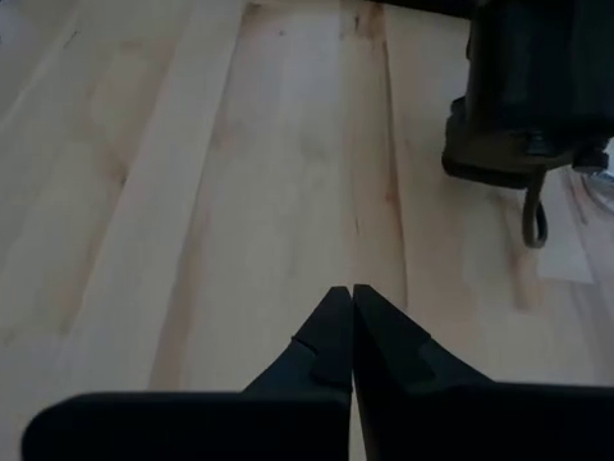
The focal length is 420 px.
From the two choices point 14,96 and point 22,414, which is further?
point 14,96

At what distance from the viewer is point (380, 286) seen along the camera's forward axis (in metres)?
0.25

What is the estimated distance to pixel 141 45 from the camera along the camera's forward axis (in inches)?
13.28

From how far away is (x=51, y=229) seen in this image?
23.8 centimetres

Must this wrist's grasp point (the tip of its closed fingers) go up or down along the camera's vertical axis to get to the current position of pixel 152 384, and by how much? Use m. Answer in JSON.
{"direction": "down", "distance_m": 0.057}

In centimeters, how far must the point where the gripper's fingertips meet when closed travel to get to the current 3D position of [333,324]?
2.8

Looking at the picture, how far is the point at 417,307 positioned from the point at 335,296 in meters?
0.17

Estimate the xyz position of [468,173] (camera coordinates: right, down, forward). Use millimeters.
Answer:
(108, -38, 280)

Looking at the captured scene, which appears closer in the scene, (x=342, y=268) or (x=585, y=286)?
(x=342, y=268)

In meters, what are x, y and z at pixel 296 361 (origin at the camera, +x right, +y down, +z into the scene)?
(-0.002, 0.021, 0.067)

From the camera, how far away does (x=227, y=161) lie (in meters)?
0.29

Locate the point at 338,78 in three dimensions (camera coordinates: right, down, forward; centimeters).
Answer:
(2.7, -12.9, 35.4)

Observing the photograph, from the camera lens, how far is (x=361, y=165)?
305 millimetres

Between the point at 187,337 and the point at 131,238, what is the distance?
7.0 centimetres

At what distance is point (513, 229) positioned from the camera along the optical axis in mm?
296

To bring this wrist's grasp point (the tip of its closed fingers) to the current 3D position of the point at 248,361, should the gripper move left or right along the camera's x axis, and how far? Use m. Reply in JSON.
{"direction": "left", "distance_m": 0.040}

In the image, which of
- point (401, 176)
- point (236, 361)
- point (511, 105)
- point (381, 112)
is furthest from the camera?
point (381, 112)

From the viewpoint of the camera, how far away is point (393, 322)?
0.270 feet

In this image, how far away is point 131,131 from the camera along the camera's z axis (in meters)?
0.29

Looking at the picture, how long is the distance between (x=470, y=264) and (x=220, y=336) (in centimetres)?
16.4

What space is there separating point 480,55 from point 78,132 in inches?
9.85

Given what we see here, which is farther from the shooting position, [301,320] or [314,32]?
[314,32]

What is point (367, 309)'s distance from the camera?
8.9 cm

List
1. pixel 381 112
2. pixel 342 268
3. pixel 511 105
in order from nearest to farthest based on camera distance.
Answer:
pixel 511 105 < pixel 342 268 < pixel 381 112

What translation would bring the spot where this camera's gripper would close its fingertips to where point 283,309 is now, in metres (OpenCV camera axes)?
(-0.023, 0.026, 0.126)

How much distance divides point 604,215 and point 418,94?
0.17 meters

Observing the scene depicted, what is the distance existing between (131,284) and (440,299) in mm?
181
